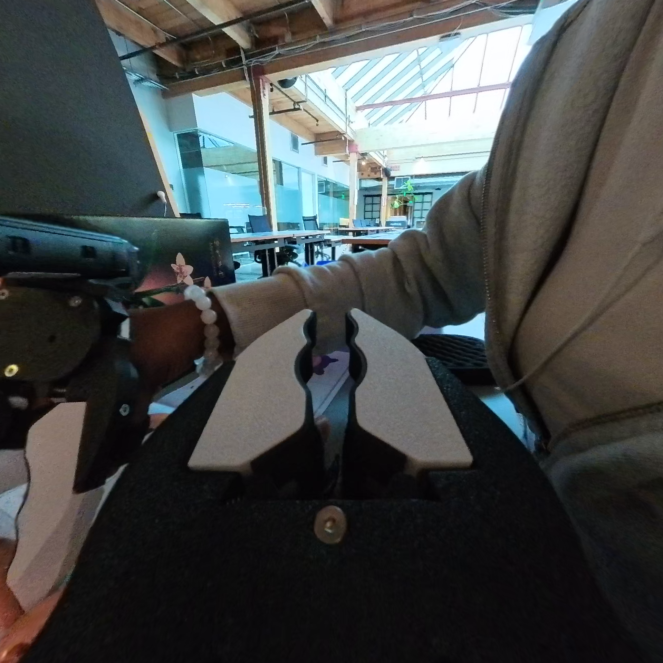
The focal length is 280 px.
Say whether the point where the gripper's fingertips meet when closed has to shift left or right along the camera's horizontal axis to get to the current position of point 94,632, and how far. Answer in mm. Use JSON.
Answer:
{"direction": "left", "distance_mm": 33}

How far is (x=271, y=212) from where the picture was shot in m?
4.561

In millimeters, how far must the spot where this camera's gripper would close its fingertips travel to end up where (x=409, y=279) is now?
173

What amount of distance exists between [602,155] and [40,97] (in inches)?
20.64

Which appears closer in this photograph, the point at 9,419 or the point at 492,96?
the point at 9,419

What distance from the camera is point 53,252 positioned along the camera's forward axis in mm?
127

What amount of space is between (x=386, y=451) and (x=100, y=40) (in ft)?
2.029

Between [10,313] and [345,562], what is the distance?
0.643 feet

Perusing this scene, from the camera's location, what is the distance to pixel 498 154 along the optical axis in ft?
0.654

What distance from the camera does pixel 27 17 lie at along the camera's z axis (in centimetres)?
31.0

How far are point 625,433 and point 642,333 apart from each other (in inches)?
1.91

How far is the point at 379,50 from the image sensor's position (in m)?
3.345

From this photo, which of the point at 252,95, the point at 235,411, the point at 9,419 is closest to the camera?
the point at 235,411

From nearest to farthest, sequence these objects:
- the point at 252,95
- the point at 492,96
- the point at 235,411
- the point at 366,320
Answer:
the point at 235,411
the point at 366,320
the point at 252,95
the point at 492,96

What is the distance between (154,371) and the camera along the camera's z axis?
0.176 metres

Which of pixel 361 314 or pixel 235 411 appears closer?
pixel 235 411

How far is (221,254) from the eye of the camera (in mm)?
385

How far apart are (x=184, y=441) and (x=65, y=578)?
130mm

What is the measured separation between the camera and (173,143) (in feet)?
15.212

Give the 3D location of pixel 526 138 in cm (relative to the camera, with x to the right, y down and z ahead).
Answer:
(12.3, -12.2, 17.6)

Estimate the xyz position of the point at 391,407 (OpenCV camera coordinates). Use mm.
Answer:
(16, 21, 77)

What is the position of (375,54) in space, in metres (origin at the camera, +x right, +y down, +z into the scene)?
(0.542, -3.391, 3.400)

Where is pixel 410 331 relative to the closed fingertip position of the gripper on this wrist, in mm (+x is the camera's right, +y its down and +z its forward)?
(88, 9, 165)

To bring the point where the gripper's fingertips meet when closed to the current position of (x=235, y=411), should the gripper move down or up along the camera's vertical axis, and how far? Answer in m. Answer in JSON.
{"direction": "down", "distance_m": 0.031}

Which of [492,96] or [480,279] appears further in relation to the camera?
[492,96]

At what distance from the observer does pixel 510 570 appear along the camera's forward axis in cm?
4.4

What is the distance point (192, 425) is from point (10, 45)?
498 millimetres
